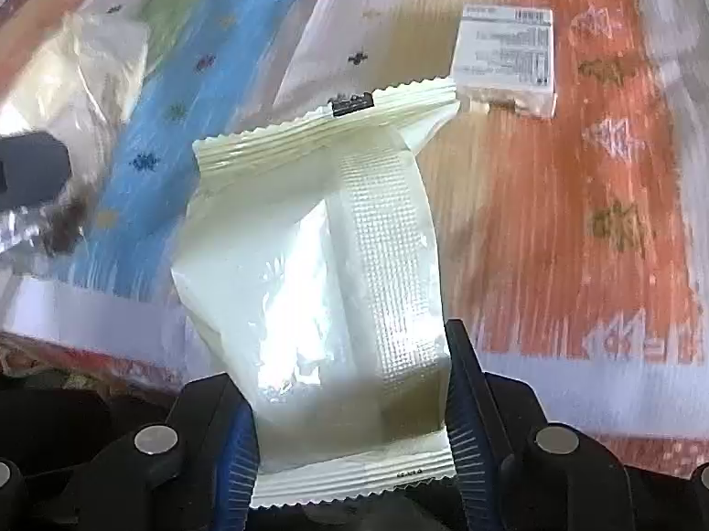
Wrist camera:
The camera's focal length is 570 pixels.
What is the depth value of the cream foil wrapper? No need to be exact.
roughly 10 cm

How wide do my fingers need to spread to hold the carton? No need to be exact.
roughly 7 cm

